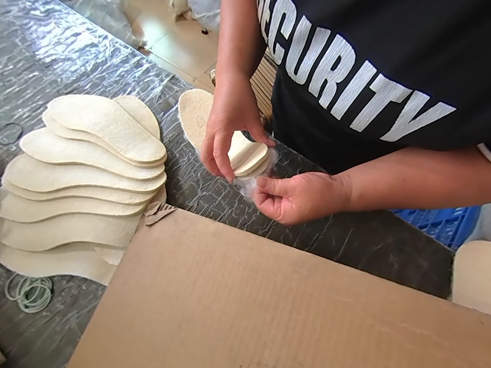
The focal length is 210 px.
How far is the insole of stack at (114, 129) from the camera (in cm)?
41.2
